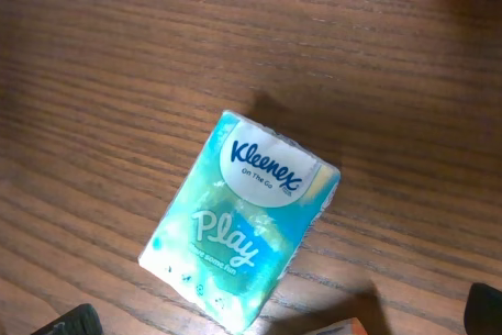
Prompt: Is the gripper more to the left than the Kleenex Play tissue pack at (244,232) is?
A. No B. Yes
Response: A

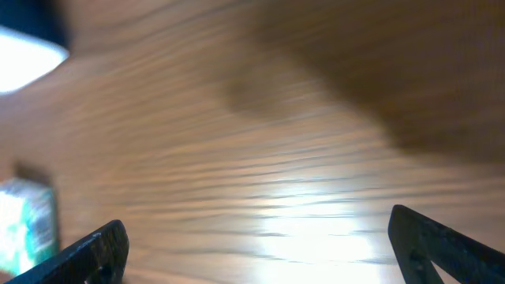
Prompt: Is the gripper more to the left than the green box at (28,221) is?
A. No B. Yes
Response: A

